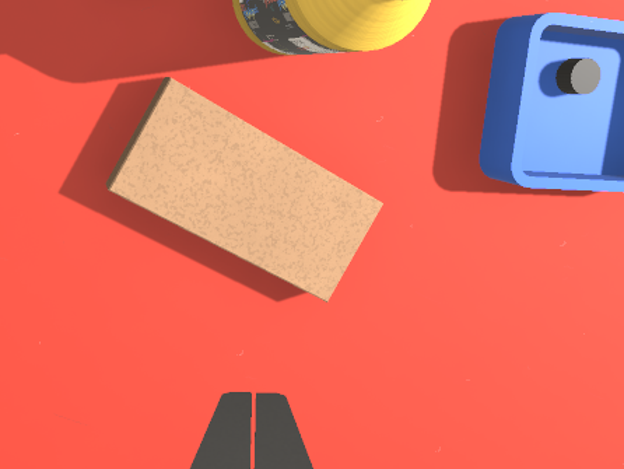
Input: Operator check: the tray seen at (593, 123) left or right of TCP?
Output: right
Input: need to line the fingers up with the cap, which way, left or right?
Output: right
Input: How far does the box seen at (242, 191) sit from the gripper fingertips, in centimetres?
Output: 22.6
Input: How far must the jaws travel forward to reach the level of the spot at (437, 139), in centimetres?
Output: 28.0
